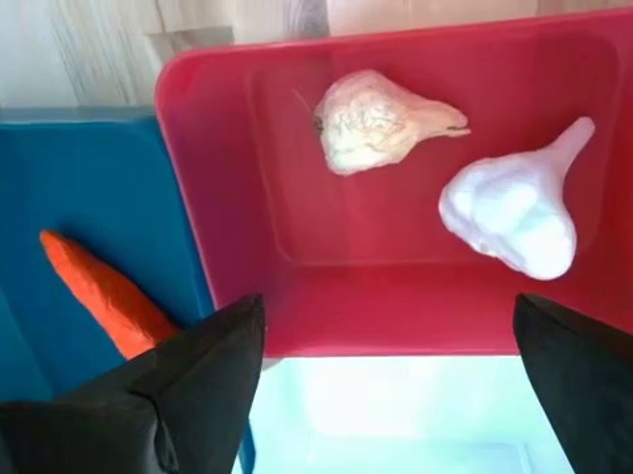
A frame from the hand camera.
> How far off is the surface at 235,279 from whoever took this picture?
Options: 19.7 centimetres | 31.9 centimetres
19.7 centimetres
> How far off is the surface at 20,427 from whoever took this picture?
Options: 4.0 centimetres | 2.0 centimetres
4.0 centimetres
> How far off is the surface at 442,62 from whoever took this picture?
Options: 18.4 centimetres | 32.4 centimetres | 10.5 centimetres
18.4 centimetres
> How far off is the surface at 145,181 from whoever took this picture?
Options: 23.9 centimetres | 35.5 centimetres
23.9 centimetres
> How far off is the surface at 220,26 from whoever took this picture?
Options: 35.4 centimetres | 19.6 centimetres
19.6 centimetres
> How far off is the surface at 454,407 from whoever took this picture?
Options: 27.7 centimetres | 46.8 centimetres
27.7 centimetres
